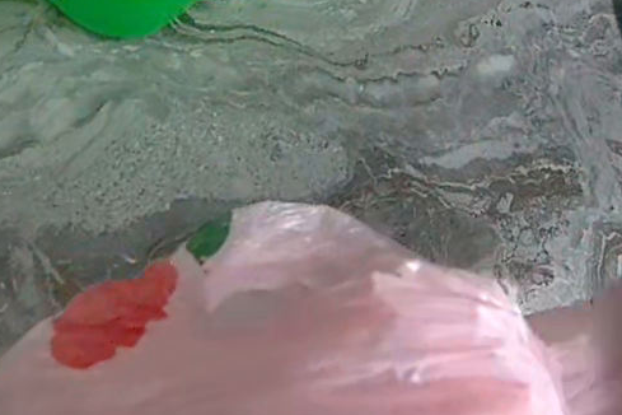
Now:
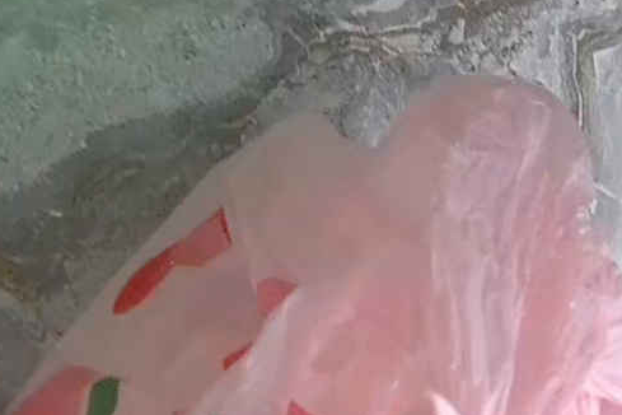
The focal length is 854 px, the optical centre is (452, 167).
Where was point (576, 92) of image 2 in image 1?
[597, 285]
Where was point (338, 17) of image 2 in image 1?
[406, 161]
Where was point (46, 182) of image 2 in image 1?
[129, 230]
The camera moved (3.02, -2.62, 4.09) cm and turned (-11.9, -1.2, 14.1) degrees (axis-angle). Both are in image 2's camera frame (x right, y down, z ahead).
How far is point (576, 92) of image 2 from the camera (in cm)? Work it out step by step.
Match in image 1: (597, 285)
Lens distortion: small, but non-square pixels can throw off triangulation
Depth ≈ 47.3 cm
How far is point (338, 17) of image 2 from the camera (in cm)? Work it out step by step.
Match in image 1: (406, 161)
Lens distortion: small, but non-square pixels can throw off triangulation
Depth ≈ 44.0 cm
